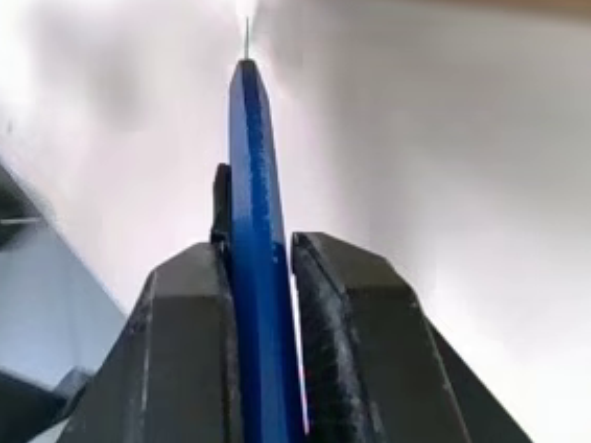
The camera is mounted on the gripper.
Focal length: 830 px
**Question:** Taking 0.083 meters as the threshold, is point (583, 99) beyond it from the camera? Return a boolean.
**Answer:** true

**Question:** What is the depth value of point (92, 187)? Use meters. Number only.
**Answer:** 0.239

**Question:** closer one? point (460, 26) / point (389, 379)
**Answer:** point (389, 379)

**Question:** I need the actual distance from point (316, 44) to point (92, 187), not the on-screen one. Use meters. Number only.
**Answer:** 0.086

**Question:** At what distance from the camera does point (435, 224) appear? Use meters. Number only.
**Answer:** 0.166

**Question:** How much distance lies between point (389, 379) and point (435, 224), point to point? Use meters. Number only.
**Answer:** 0.102

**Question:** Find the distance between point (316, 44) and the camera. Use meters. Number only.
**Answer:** 0.190

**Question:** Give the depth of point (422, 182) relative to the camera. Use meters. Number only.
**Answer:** 0.169

